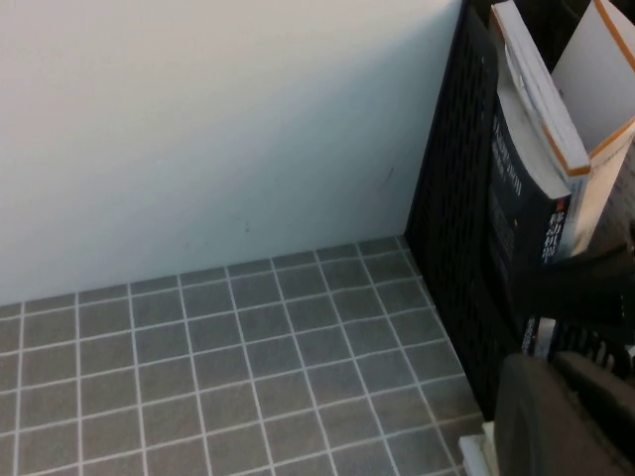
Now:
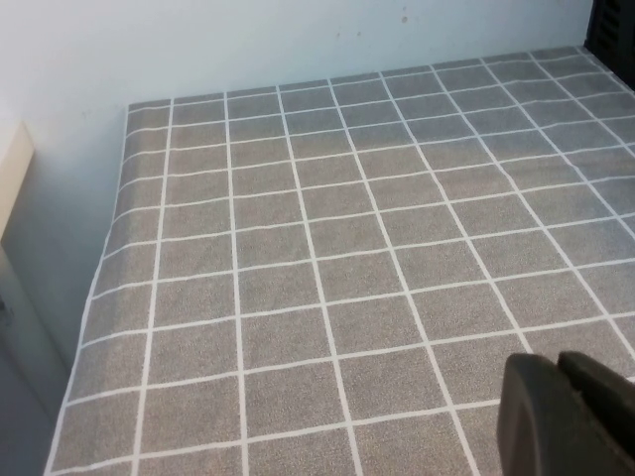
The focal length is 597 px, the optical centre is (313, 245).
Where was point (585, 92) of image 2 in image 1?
[397, 307]
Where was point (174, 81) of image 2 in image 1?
[20, 292]
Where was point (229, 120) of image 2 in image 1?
[77, 340]
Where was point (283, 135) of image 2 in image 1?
[129, 364]
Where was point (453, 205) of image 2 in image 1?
[276, 469]
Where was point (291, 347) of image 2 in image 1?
out of view
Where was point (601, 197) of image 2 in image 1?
[392, 458]
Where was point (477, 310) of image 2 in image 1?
out of view
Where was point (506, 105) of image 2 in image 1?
[331, 324]
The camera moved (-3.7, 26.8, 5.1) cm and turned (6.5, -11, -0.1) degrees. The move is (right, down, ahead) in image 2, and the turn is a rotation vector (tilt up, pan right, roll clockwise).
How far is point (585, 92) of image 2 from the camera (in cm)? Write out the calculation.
In image 1: (397, 307)
Lens distortion: small
Without the rotation = (397, 307) rotated by (-6.5, 11, 0.1) degrees = (521, 382)
Shift in y = 382 − 92 = 290 px
Pixels from centre = 382 − 245 = 137 px
Depth = (focal length × move down − pixels from centre × move ahead) ÷ shift = (597 × 26.8 − 137 × 5.1) ÷ 290 = (15999.6 − 698.7) ÷ 290 = 15300.9 ÷ 290 = 52.8 cm
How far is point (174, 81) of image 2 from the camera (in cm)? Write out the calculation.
In image 1: (20, 292)
Lens distortion: small
Without the rotation = (20, 292) rotated by (-6.5, 11, 0.1) degrees = (148, 355)
Shift in y = 355 − 81 = 274 px
Pixels from centre = 355 − 245 = 110 px
Depth = (focal length × move down − pixels from centre × move ahead) ÷ shift = (597 × 26.8 − 110 × 5.1) ÷ 274 = (15999.6 − 561) ÷ 274 = 15438.6 ÷ 274 = 56.3 cm
